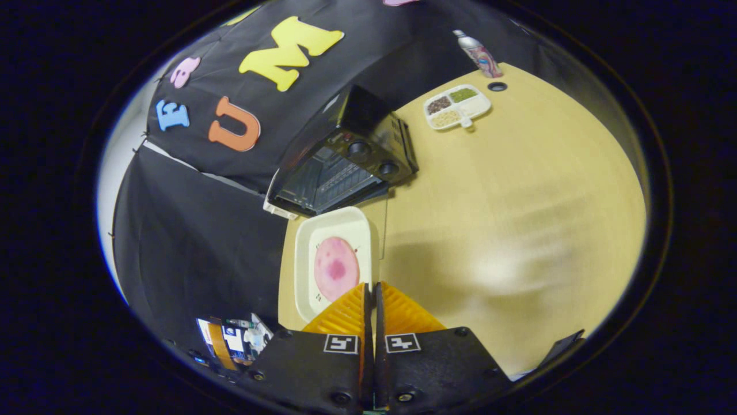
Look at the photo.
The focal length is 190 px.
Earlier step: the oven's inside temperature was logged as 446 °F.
In three-dimensional space, how far apart are the white plate @ (331, 222) and the divided snack tray @ (458, 106)? Roughly is fine. Tell me briefly.
Answer:
About 39 cm apart.
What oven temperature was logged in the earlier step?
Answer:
446 °F
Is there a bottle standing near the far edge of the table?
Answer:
Yes, there is.
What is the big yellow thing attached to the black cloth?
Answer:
It is a letter M.
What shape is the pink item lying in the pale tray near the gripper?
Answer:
It is a rounded oval.
